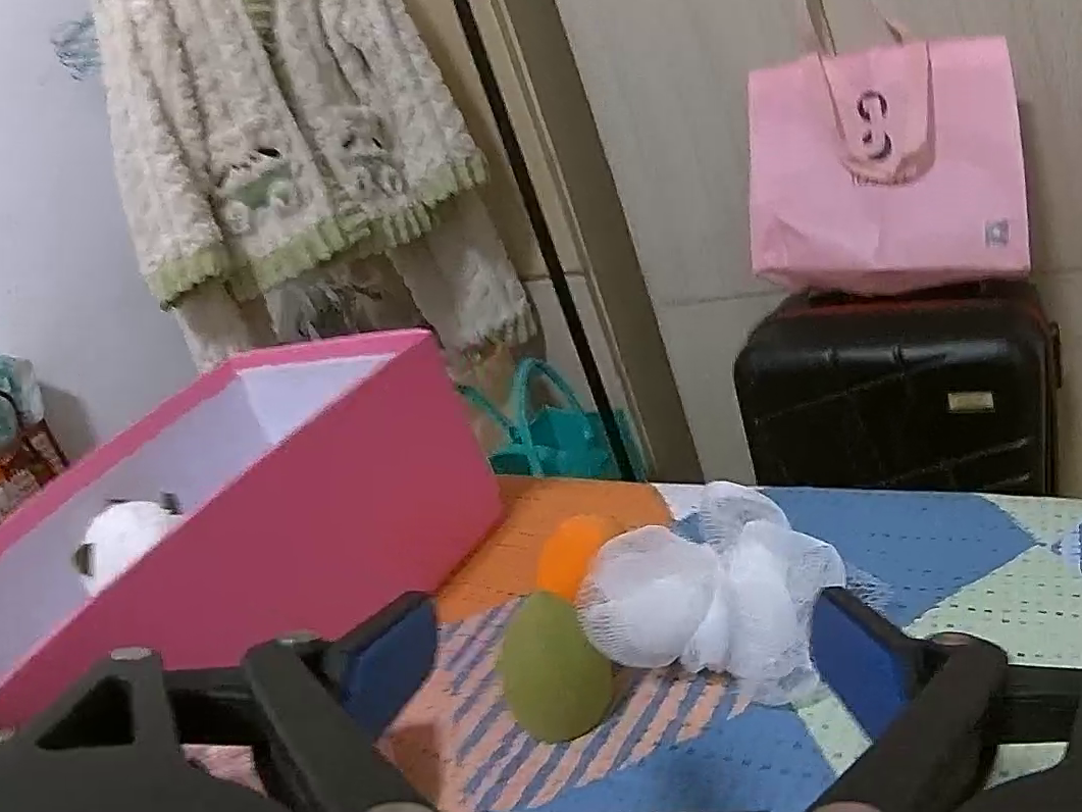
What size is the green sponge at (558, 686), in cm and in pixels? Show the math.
True span ≈ 4.9 cm
Edge pixels: (511, 614), (588, 731)
Span in the image = sqrt((588 - 511)^2 + (731 - 614)^2) = 140 px
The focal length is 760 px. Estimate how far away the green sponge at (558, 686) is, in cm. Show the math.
Depth = focal length * true span / span in the image = 760 * 4.9 / 140 = 26.6 cm
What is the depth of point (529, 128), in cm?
117.4
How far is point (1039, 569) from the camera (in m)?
0.25
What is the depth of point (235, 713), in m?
0.09
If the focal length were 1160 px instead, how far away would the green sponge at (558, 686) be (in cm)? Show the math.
Depth = focal length * true span / span in the image = 1160 * 4.9 / 140 = 40.6 cm
